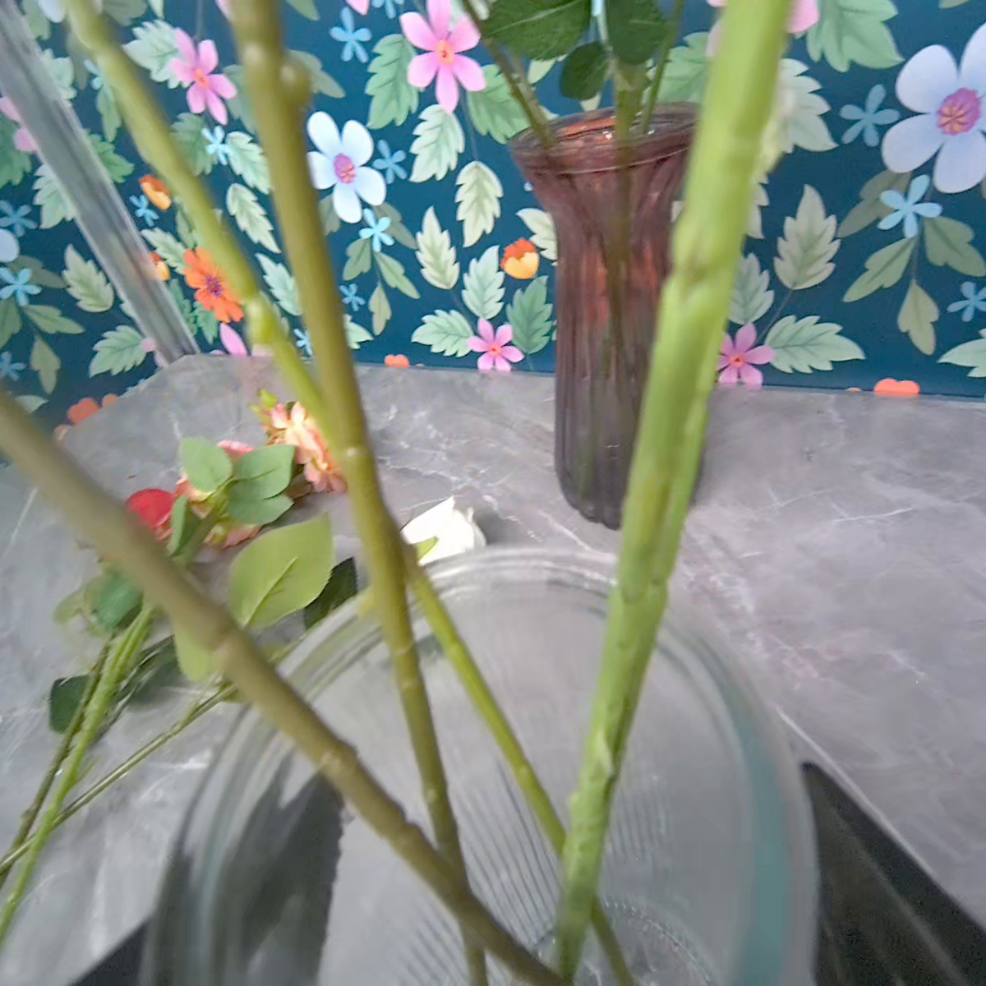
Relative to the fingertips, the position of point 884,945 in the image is lower.
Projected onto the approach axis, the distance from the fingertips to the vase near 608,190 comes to 21.8 cm.
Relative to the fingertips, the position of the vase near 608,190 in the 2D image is higher.
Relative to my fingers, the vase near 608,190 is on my right.
